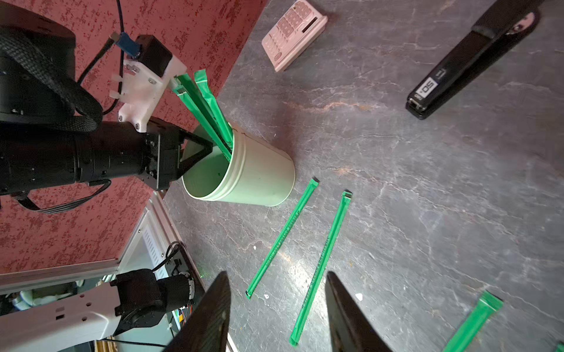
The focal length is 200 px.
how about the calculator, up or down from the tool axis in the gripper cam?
up
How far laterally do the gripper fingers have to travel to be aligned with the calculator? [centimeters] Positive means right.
+4.0
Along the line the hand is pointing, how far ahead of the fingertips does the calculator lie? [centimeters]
40.4
